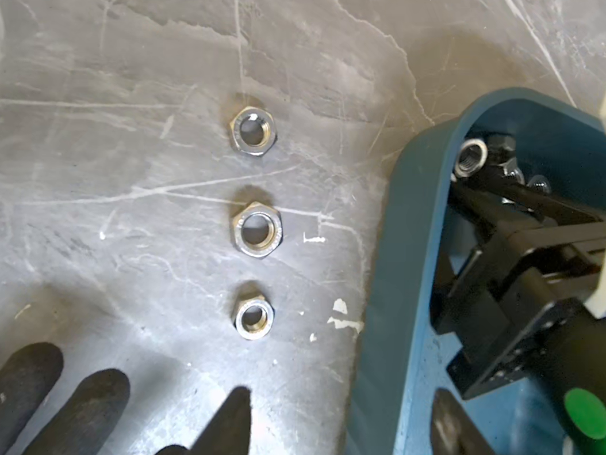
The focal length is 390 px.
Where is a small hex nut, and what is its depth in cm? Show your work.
Pixel: (253, 116)
Endpoints: (230, 131), (276, 131)
Span in the image = 276 − 230 = 46 px
Actual span ≈ 2.2 cm
Distance = focal length × actual span / span in the image = 390 × 2.2 / 46 = 18.7 cm
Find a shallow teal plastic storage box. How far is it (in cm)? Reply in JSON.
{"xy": [563, 145], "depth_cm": 22.9}
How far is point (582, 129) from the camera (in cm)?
20.6
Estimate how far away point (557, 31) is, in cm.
28.6
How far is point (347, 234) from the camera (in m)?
0.218
